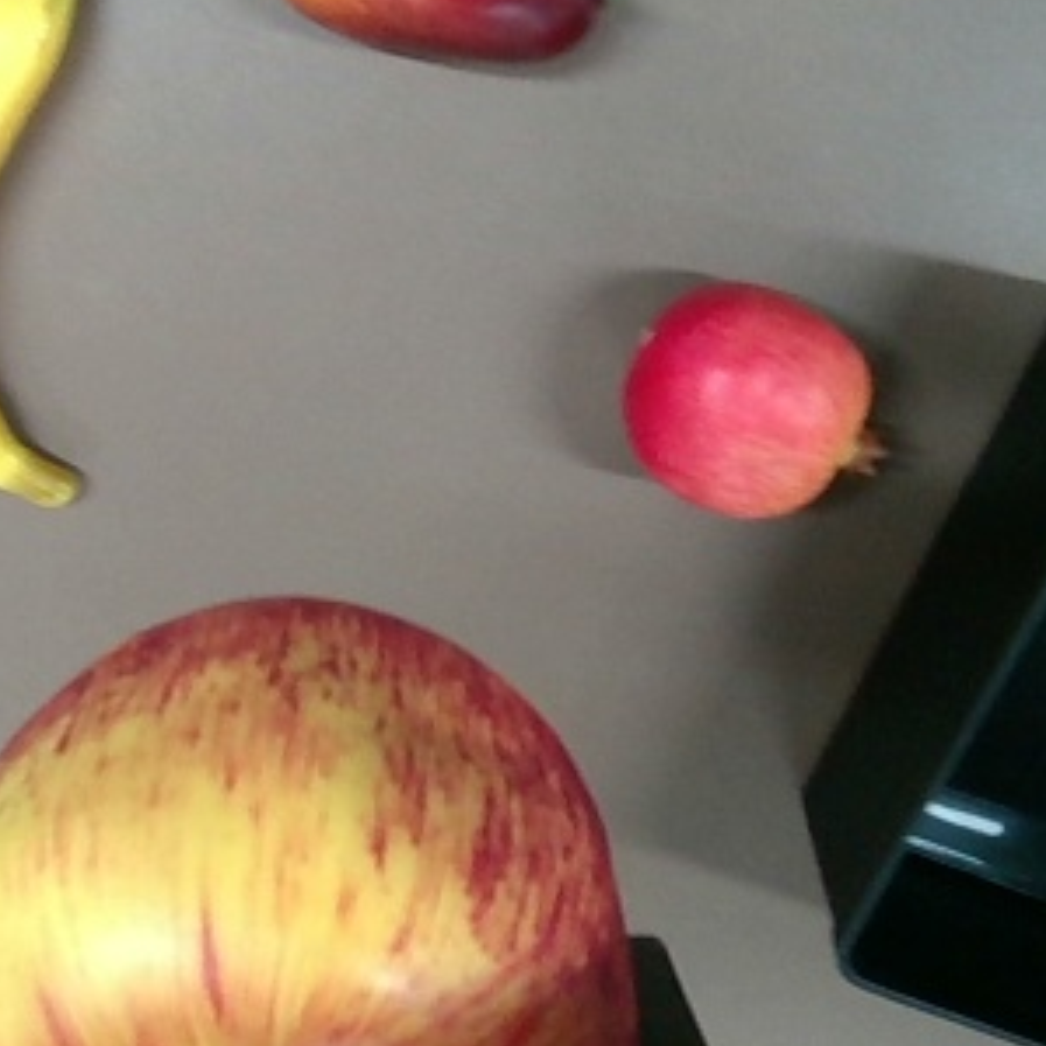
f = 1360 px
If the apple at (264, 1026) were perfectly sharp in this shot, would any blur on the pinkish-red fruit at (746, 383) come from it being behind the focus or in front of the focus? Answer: behind the focus
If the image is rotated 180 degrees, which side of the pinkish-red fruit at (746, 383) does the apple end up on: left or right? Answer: right
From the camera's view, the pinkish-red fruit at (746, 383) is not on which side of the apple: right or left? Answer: left
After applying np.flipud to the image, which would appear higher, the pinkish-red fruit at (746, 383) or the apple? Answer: the apple
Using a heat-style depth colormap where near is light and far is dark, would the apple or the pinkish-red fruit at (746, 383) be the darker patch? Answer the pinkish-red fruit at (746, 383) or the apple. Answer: the pinkish-red fruit
